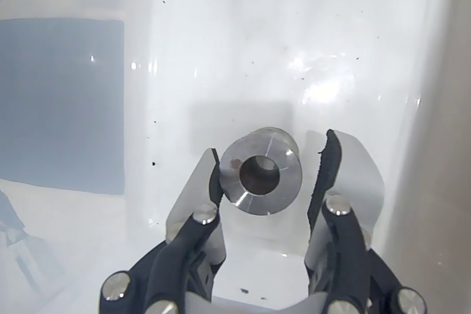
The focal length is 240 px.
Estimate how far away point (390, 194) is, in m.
0.152
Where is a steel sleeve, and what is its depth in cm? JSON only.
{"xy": [259, 179], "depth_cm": 11.6}
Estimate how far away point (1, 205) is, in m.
0.205
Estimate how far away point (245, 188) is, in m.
0.112
